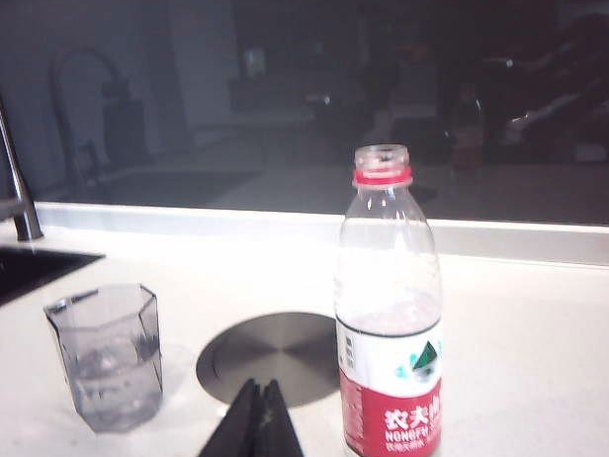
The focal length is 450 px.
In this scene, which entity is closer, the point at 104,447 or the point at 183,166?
the point at 104,447

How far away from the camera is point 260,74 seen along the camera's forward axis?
717mm

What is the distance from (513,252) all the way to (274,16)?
0.50 meters

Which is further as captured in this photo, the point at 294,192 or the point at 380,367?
the point at 294,192

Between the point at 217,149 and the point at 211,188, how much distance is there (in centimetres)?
7.4

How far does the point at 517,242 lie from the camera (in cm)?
64.1

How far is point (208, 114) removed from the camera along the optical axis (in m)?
0.78

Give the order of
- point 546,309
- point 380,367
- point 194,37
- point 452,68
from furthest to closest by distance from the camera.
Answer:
1. point 194,37
2. point 452,68
3. point 546,309
4. point 380,367

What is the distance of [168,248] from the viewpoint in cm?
79.9

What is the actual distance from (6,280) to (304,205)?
0.48 meters

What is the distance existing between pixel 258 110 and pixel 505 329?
491 mm

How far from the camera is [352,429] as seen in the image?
0.935ft

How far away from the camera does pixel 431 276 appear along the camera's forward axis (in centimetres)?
26.0

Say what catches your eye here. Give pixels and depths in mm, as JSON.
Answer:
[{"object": "mug", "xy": [108, 355], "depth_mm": 341}, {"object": "bottle", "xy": [390, 316], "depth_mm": 250}]

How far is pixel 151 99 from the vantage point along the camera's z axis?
80.4 centimetres

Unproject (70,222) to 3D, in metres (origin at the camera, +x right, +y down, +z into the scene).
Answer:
(-0.490, -0.014, 0.949)

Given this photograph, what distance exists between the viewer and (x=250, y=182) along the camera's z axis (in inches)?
31.01

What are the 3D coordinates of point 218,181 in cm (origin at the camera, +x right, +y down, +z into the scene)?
(-15.4, -8.5, 81.1)
